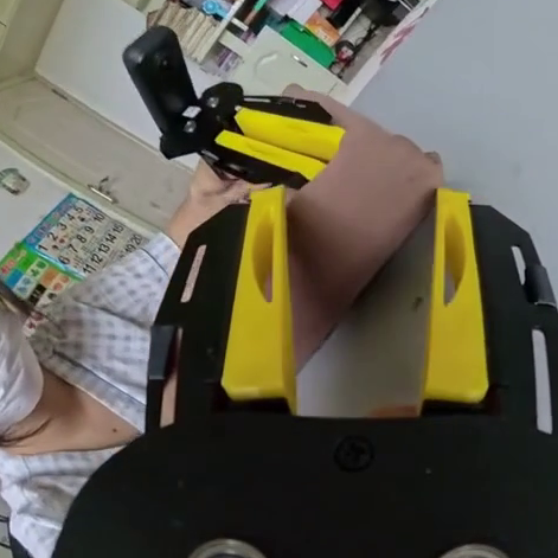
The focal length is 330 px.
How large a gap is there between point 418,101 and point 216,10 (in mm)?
1971

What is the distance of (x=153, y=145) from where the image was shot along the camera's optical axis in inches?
105.33

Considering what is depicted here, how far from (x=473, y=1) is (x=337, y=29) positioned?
2.11 meters

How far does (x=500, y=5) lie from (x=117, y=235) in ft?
6.81

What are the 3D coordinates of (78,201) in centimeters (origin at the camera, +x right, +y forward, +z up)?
(-123.9, 184.7, 38.7)

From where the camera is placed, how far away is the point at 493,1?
0.573 feet

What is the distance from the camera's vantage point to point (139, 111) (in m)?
2.47

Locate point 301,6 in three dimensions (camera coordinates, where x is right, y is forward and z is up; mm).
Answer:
(58, 1663, 1725)

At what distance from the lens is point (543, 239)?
0.11m

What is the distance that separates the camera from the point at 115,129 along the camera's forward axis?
2533mm

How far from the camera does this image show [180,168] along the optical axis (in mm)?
2774

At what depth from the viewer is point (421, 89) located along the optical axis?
0.23 meters

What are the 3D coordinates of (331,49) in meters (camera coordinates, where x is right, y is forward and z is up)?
(0.290, 1.831, 1.511)

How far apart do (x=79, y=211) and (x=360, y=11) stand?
88.39 inches

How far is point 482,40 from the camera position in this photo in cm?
17.4

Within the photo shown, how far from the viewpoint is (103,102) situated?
240.9 cm
